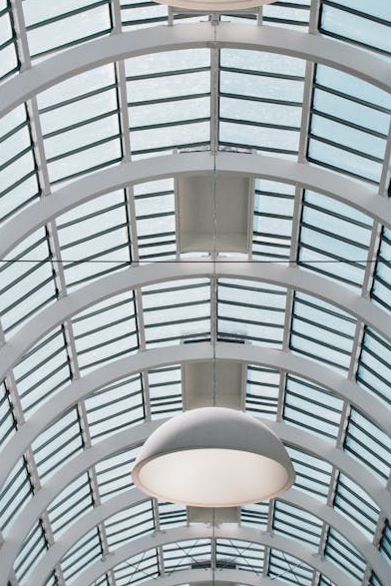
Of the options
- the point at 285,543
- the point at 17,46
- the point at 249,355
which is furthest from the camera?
the point at 285,543

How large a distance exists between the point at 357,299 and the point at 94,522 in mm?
18240

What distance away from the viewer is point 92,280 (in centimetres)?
4738

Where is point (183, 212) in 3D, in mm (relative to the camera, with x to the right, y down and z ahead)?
(-391, -2530, 44189)

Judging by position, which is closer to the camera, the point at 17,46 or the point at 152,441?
the point at 152,441

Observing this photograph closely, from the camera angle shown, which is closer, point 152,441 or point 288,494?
point 152,441

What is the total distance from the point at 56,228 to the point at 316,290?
8.48 meters

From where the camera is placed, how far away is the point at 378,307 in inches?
1735

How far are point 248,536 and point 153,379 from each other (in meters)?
13.3

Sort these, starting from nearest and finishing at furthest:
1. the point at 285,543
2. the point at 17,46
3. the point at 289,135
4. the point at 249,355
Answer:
the point at 17,46 < the point at 289,135 < the point at 249,355 < the point at 285,543

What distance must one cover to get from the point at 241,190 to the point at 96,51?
9.69m

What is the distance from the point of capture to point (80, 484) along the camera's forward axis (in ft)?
198

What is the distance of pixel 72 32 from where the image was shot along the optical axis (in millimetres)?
36747

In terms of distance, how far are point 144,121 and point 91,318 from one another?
10294 mm

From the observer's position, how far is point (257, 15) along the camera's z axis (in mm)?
36391

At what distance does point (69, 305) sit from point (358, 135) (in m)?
10.6

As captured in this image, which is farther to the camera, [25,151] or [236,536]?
[236,536]

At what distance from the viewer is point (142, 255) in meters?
47.5

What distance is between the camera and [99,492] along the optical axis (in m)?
62.8

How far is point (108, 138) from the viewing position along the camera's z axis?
4153 cm

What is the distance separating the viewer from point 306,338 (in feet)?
171

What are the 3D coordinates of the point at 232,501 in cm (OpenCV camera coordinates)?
(81, 450, 3078)

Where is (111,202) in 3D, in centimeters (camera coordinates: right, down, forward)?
(-265, -285, 4439)
